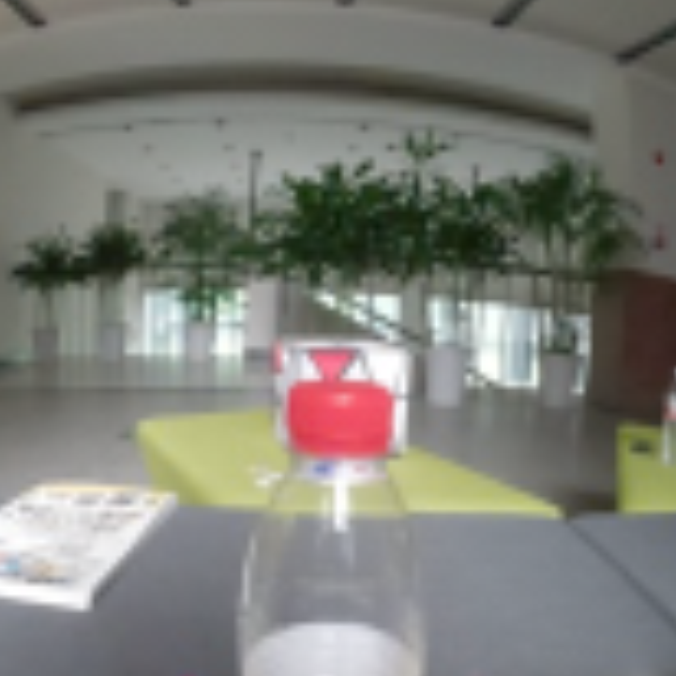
The camera is separated from point x=193, y=285 by 618cm.
The direct distance between point x=16, y=305 and point x=3, y=200 works out to 136cm.
The camera depth at point x=16, y=305 is 621cm.
The z-distance from the camera to point x=22, y=75 is 448cm.
